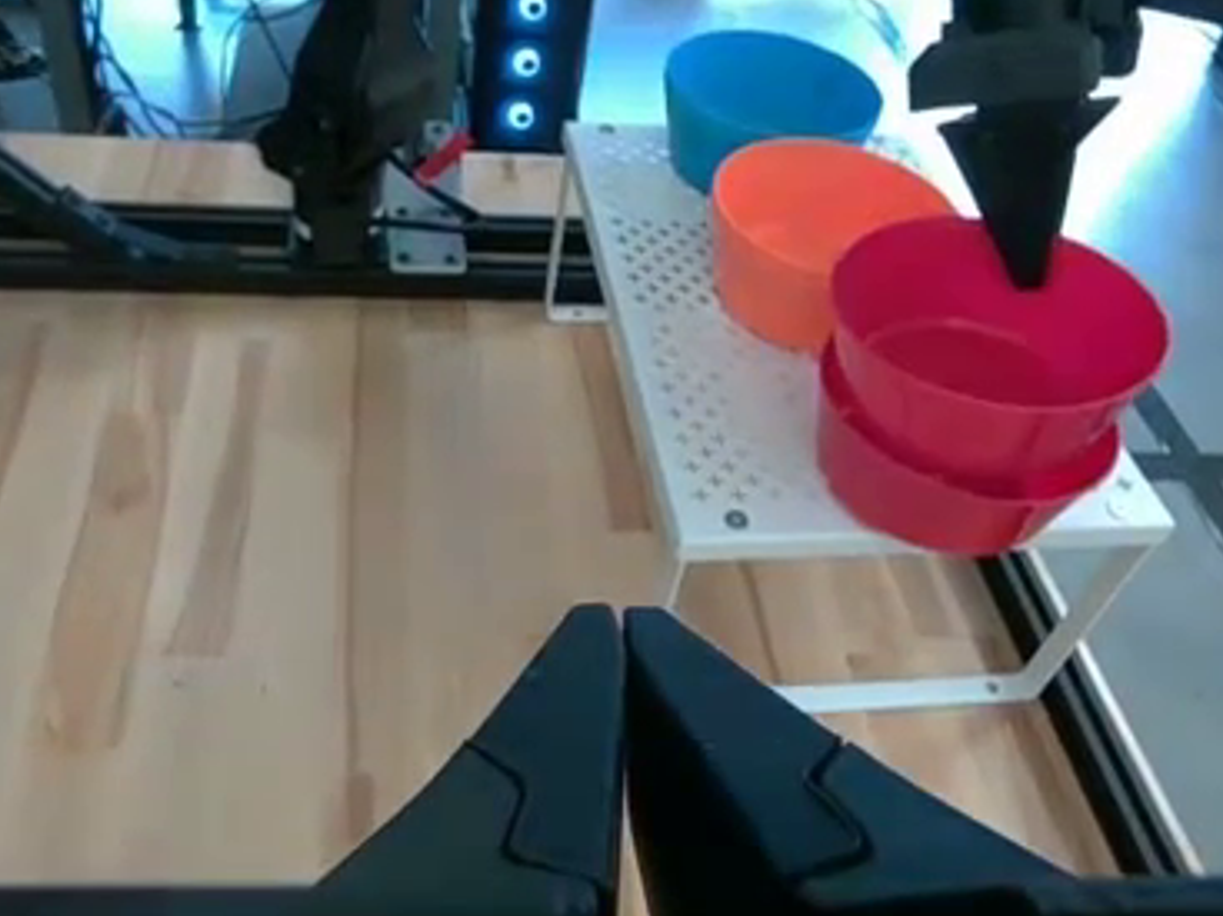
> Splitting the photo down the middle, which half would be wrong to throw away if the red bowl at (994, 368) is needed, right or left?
Right.
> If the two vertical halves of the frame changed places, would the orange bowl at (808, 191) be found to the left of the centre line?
Yes.
